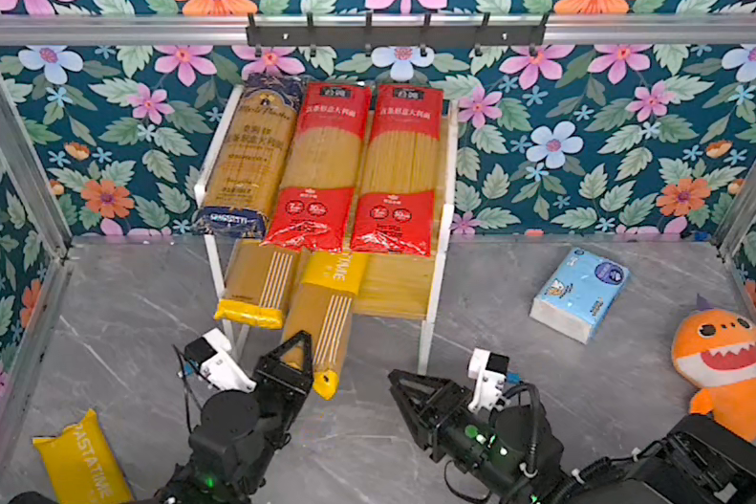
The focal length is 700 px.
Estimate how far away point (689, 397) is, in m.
1.00
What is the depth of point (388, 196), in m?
0.78
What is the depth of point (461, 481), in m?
0.81
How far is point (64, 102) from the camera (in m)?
1.06
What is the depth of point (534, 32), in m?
0.93
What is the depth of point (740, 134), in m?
1.10
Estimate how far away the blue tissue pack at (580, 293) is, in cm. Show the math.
Physical span ≈ 10.3 cm
Edges: (551, 275), (610, 311)
Span in the image = sqrt((610 - 551)^2 + (311 - 275)^2) = 69 px
Depth = focal length * physical span / span in the image = 700 * 10.3 / 69 = 104.5 cm
